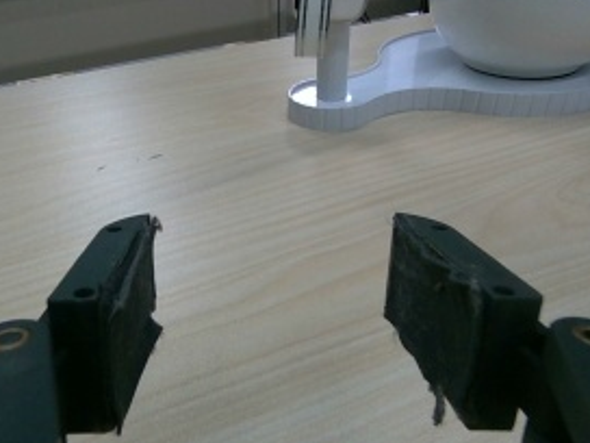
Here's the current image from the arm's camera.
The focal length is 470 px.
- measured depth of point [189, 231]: 22.1 centimeters
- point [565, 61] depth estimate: 31.9 centimeters
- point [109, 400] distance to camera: 6.9 centimeters
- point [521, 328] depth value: 7.4 centimeters
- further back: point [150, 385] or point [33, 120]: point [33, 120]
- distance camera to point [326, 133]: 30.6 centimeters
